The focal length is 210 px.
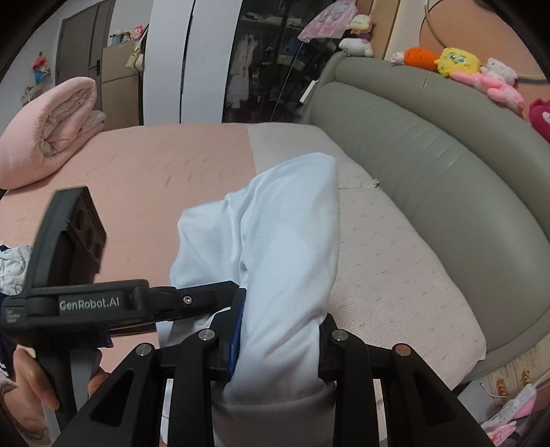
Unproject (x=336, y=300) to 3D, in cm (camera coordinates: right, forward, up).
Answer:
(12.3, 40.3, -12.3)

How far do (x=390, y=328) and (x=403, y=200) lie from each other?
0.393 metres

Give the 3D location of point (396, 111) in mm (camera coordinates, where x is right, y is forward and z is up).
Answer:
(444, 582, 471)

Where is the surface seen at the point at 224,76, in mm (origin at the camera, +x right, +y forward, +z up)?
(-434, 1380, 1399)

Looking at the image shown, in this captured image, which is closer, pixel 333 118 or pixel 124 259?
pixel 124 259

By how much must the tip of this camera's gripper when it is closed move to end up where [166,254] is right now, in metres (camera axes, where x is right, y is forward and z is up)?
(-0.258, 0.322, 0.001)

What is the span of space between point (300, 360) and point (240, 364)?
0.025m

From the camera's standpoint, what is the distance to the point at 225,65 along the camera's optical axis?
1.304 m

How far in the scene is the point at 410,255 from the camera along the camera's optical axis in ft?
1.521

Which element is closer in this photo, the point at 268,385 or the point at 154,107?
the point at 268,385

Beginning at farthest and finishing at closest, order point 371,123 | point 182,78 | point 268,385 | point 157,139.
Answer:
point 182,78
point 157,139
point 371,123
point 268,385

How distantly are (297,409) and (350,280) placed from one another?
39.1 cm

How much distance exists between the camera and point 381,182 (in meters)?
0.639

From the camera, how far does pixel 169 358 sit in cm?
6.7

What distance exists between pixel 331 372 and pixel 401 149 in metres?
0.711

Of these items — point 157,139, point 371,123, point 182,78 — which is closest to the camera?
point 371,123

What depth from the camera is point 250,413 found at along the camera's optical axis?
0.071 meters

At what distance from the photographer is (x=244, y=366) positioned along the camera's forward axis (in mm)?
74

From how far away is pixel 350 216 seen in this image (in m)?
0.568

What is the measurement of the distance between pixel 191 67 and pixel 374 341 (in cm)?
206.8

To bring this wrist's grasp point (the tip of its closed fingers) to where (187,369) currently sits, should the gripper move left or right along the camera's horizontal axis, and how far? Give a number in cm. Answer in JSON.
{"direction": "left", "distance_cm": 3.2}

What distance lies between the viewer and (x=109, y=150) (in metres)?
0.729

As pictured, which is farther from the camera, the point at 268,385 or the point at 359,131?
the point at 359,131

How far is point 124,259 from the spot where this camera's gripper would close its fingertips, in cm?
46.0

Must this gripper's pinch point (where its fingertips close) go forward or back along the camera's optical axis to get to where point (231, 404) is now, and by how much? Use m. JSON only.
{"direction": "back", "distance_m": 0.058}

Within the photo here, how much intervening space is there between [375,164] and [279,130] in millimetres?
541

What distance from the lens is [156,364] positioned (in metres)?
0.063
